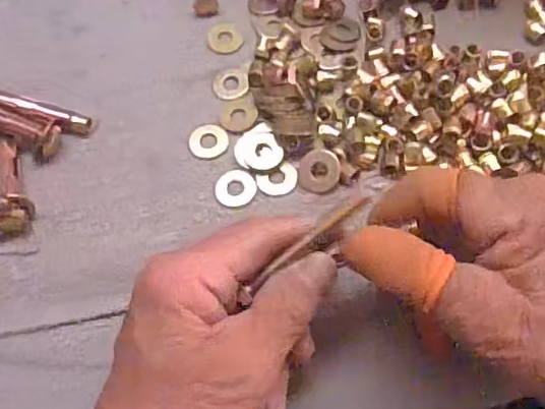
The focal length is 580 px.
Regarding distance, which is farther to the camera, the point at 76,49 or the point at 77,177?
the point at 76,49

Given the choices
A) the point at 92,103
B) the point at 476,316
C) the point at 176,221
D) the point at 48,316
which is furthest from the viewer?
the point at 92,103

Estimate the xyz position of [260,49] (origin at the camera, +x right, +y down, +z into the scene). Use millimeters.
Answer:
(-6, -86, 321)

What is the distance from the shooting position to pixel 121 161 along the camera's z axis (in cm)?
30.1

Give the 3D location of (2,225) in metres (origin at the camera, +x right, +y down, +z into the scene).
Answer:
(-0.129, 0.010, 0.278)

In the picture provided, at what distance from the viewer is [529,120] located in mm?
286

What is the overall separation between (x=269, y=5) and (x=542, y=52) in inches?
6.02

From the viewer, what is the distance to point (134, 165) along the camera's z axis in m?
0.300

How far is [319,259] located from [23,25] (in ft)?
0.774

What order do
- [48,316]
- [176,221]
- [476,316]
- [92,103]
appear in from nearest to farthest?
1. [476,316]
2. [48,316]
3. [176,221]
4. [92,103]

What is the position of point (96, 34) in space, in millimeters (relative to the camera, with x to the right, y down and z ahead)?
(-102, -99, 337)

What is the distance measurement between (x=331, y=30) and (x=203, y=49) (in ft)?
0.243

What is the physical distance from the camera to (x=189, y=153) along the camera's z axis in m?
0.302

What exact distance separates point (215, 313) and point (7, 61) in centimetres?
20.8

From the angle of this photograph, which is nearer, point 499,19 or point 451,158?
point 451,158

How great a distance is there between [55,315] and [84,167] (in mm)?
80

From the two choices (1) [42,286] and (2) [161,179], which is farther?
(2) [161,179]

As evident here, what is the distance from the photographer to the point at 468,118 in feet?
0.945

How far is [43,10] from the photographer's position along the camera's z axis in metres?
0.343

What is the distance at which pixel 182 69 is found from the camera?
1.061 feet

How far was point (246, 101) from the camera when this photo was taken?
312 mm

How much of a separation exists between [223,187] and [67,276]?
0.085m

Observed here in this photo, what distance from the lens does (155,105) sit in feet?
1.031
